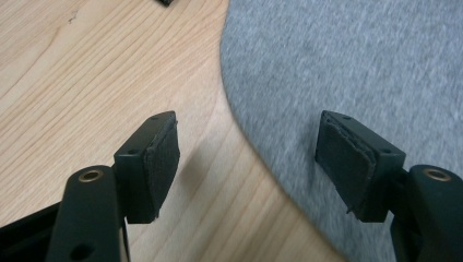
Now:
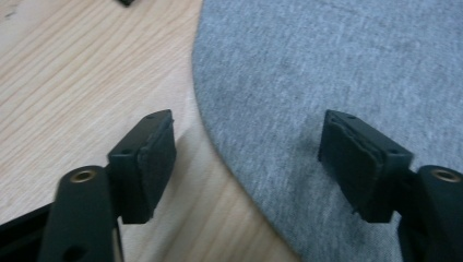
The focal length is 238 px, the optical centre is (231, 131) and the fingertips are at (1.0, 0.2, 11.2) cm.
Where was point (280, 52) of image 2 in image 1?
[302, 37]
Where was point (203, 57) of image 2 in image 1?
[229, 46]
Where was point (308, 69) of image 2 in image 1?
[329, 52]
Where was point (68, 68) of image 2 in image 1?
[117, 61]
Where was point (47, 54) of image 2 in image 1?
[101, 49]
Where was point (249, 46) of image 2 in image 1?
[272, 34]
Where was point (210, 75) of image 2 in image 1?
[235, 62]
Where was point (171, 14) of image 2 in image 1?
[205, 11]
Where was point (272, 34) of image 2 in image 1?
[294, 22]
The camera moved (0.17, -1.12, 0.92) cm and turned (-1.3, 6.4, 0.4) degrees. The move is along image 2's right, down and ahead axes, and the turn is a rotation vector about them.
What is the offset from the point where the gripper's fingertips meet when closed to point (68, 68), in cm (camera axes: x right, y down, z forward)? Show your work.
In image 1: (117, 61)
Lens distortion: small
Corrected for the turn = (117, 61) rotated by (1.3, -6.4, -0.4) degrees = (81, 51)
Shift in y = 51 - 68 = -17 px
Pixels from centre = 51 - 131 = -80 px
Depth = (focal length * move down - pixels from centre * move ahead) / shift = (238 * (-1.12) - (-80) * 0.92) / (-17) = (-266.56 - (-73.6)) / (-17) = -192.96 / (-17) = 11.4 cm
Right of the camera = (x - centre x) * depth / focal length = (68 - 231) * 11.4 / 238 = -7.8 cm
Down from the camera = (y - centre y) * depth / focal length = (68 - 131) * 11.4 / 238 = -3.0 cm
From the fingertips = (right, down, depth) - fingertips = (-7.8, -3.0, 11.4) - (1.0, 0.2, 11.2) = (-8.8, -3.2, 0.2) cm
Between the fingers? no
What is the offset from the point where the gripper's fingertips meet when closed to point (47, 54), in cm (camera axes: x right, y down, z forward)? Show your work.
In image 1: (101, 49)
Lens distortion: small
Corrected for the turn = (101, 49) rotated by (1.3, -6.4, -0.4) degrees = (62, 38)
Shift in y = 38 - 54 = -16 px
Pixels from centre = 38 - 131 = -93 px
Depth = (focal length * move down - pixels from centre * move ahead) / shift = (238 * (-1.12) - (-93) * 0.92) / (-16) = (-266.56 - (-85.56)) / (-16) = -181 / (-16) = 11.3 cm
Right of the camera ~ -8.9 cm
Down from the camera ~ -3.7 cm
From the fingertips = (right, down, depth) - fingertips = (-8.9, -3.7, 11.3) - (1.0, 0.2, 11.2) = (-9.9, -3.9, 0.1) cm
Between the fingers? no
